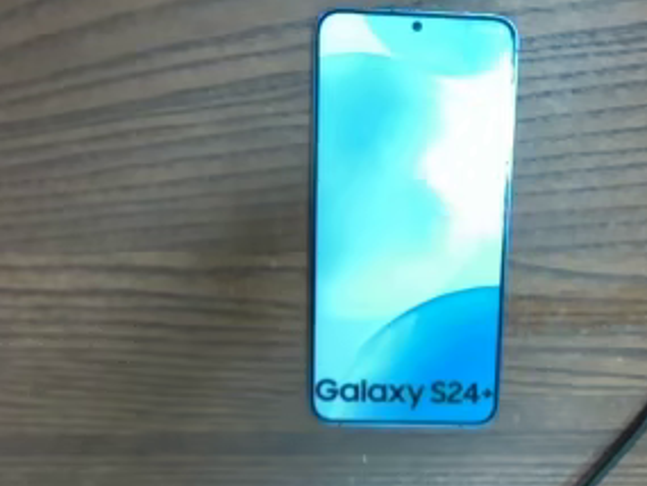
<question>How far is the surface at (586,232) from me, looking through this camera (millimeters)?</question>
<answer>Approximately 285 mm.</answer>
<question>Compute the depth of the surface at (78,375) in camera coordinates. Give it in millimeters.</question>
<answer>Approximately 306 mm.</answer>
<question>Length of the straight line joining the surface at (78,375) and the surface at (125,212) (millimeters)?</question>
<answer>Approximately 68 mm.</answer>
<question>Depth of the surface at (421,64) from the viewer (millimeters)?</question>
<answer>Approximately 277 mm.</answer>
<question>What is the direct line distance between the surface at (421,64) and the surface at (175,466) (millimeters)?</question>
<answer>Approximately 187 mm.</answer>
